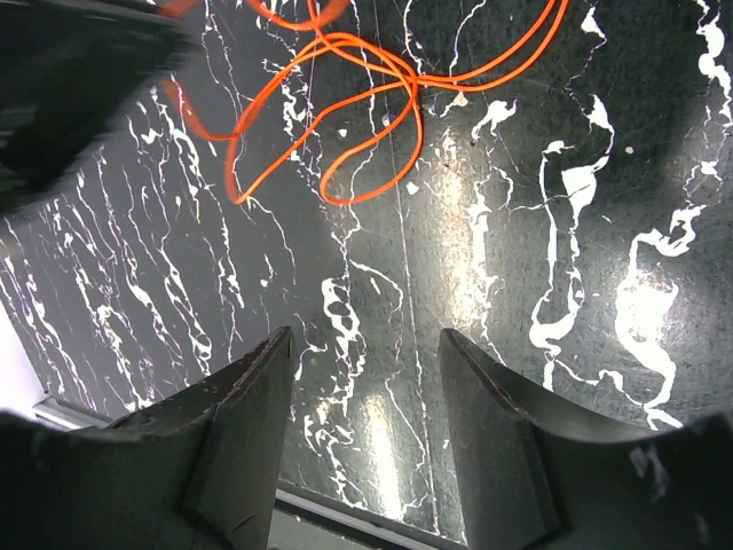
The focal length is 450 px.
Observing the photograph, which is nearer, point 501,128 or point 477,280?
point 501,128

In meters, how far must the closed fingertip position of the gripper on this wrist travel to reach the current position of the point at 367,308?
0.13

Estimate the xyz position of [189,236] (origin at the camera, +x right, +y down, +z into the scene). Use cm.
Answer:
(-13.7, -3.3, 33.8)

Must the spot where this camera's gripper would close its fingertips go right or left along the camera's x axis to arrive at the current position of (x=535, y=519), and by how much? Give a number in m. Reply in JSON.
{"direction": "right", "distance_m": 0.026}

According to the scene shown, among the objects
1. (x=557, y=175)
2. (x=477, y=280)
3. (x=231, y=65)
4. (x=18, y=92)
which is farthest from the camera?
(x=231, y=65)

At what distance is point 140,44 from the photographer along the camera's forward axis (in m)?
0.15

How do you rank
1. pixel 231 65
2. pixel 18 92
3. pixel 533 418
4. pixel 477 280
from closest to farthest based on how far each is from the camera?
pixel 533 418 → pixel 18 92 → pixel 477 280 → pixel 231 65

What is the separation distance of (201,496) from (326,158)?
0.691 ft

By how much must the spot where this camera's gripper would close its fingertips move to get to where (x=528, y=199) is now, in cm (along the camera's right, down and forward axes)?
(7.5, -5.6, 5.9)

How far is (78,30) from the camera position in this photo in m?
0.13

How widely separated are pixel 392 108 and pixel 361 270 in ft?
0.31

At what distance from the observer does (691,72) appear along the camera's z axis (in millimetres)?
162

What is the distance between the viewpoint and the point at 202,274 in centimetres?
34.8

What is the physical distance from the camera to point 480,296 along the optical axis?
0.24 metres

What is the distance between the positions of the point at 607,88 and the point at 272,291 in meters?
0.23

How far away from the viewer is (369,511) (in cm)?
35.9

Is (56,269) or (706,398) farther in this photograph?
(56,269)

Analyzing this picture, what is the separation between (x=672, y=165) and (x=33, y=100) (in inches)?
8.85

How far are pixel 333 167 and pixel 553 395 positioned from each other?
0.19 m

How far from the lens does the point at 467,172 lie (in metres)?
0.22

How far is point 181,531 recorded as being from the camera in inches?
2.62

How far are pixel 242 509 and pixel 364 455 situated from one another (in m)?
0.26

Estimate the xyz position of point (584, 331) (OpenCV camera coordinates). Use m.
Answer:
(0.104, 0.025, 0.218)

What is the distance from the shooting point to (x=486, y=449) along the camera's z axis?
9.1cm

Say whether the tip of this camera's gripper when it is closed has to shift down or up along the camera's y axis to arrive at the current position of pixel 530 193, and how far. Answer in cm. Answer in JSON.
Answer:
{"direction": "up", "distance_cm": 5.9}

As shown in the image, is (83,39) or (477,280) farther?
(477,280)

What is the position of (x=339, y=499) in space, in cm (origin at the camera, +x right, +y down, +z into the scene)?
(-2.6, 18.3, 37.2)
